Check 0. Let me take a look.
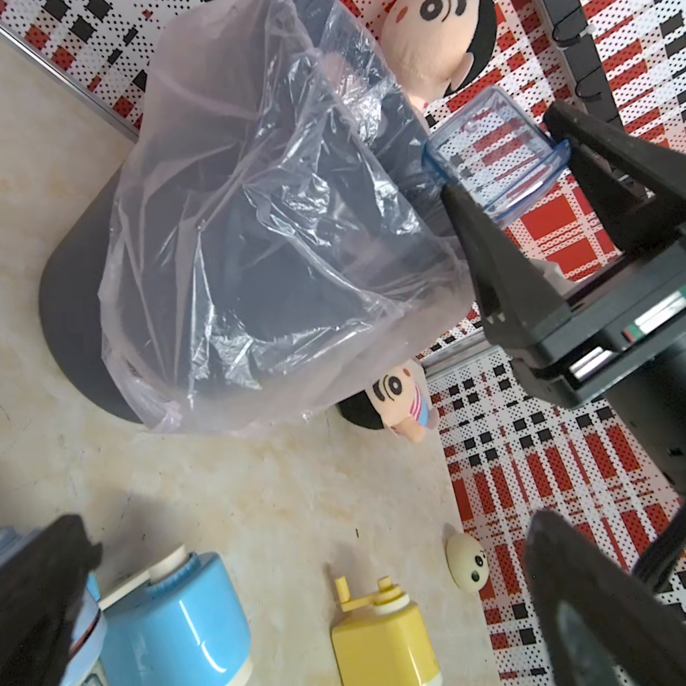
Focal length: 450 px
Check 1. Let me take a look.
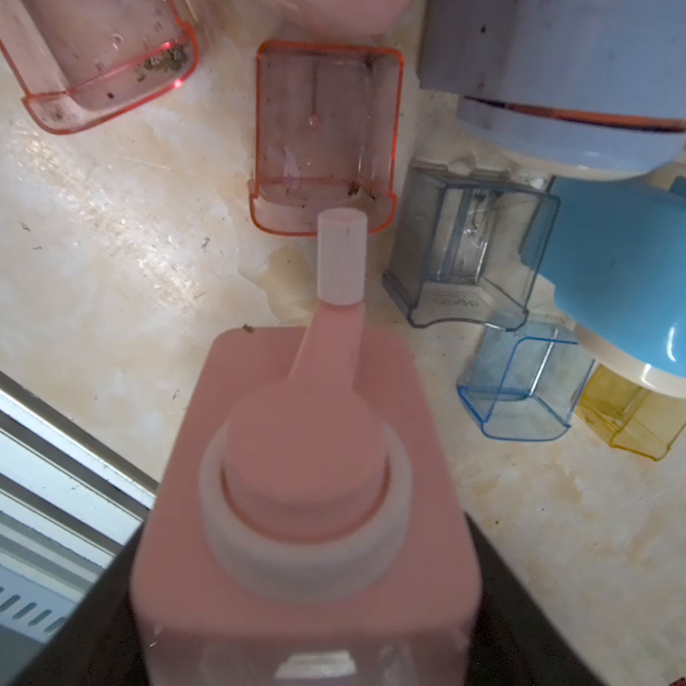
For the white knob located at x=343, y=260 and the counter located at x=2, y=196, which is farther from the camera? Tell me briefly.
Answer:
The farther one is the counter.
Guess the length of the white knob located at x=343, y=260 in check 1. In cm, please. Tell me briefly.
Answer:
It comes to about 2.5cm.
